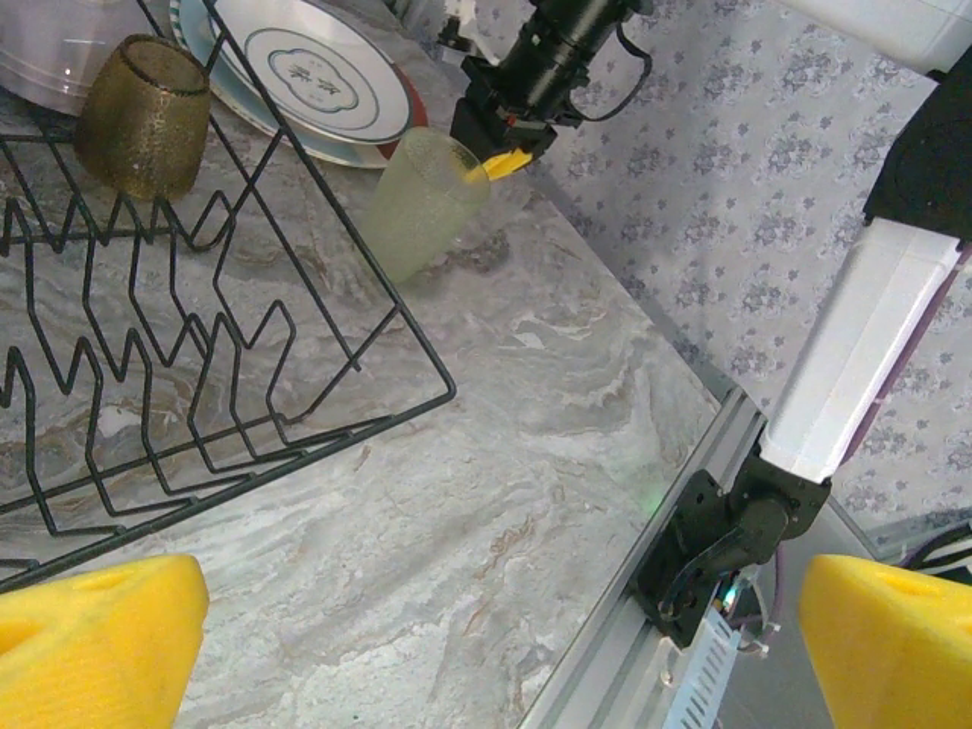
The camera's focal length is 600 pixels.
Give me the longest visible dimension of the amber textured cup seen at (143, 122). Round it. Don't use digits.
ten centimetres
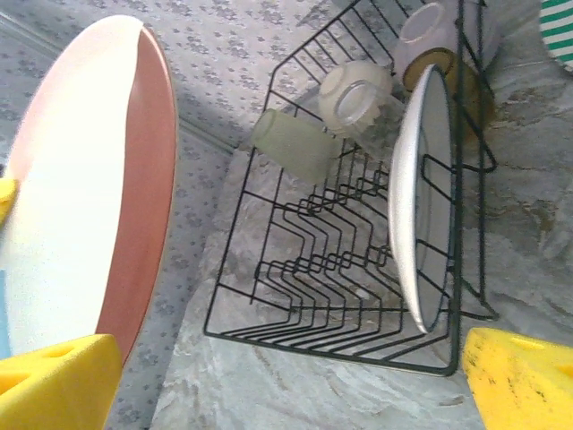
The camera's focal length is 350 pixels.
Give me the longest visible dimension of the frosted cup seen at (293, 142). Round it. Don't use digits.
thirteen centimetres
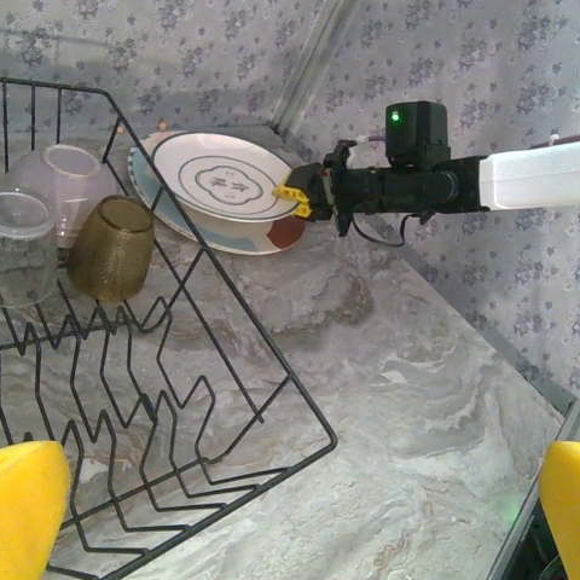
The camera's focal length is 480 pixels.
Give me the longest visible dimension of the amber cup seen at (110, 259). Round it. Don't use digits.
ten centimetres
